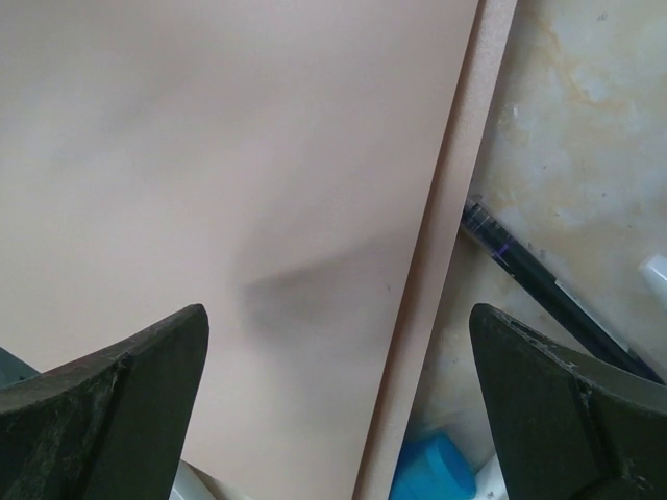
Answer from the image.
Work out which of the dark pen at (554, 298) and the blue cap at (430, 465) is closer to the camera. the dark pen
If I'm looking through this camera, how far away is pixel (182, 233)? 19.5 centimeters
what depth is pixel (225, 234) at 18.8 centimeters
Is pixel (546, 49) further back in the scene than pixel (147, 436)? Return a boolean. true
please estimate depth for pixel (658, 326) 13.4 centimeters
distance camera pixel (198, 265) 19.6 centimeters
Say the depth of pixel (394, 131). 15.1 centimeters
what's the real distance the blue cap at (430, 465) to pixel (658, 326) 9.1 centimeters
